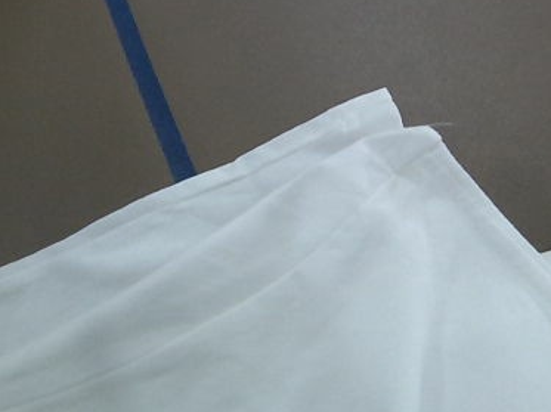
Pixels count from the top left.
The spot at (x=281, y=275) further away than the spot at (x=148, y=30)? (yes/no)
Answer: No.
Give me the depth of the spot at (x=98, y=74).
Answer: Around 0.330 m.
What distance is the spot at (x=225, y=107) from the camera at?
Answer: Around 0.311 m.
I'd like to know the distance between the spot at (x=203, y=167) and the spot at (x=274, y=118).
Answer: Around 0.038 m.
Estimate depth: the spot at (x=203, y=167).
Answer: Around 0.301 m.
